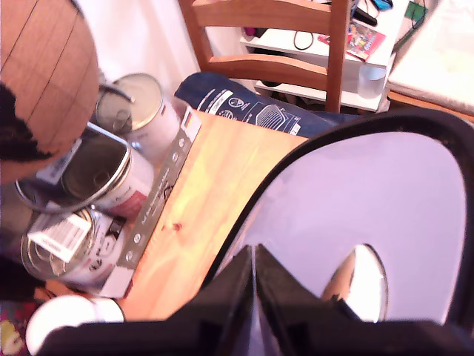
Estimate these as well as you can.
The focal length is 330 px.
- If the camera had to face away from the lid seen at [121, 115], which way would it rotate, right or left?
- right
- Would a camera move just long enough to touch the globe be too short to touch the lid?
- yes
